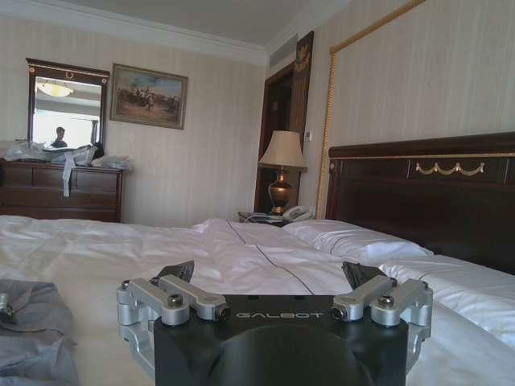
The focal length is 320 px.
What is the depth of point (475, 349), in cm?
58.2
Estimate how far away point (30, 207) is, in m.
2.891
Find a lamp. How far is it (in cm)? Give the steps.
Location: (283, 153)
Opposite edges: (275, 131), (289, 197)
Span in pixels = √((289 - 275)² + (197 - 131)²) = 67 px
Physical span ≈ 59.4 cm
Depth = focal length · physical span / span in pixels = 320 · 59.4 / 67 = 283.7 cm
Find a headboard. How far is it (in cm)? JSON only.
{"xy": [440, 193], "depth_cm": 147.5}
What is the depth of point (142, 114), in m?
3.577
